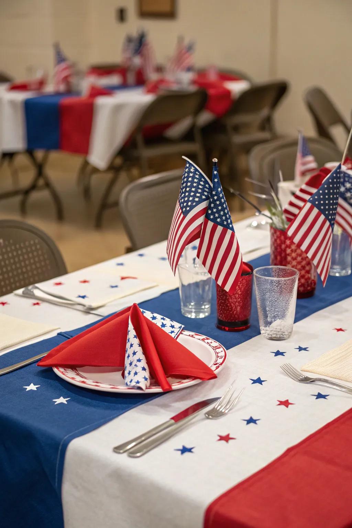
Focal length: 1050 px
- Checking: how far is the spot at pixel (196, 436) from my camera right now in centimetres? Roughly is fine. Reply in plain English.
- It's 137 cm away.
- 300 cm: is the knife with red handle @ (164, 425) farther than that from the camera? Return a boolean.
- false
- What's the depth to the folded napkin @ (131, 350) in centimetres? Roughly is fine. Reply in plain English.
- Around 152 cm.
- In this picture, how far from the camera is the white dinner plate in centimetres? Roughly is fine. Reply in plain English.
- The camera is 153 cm from the white dinner plate.
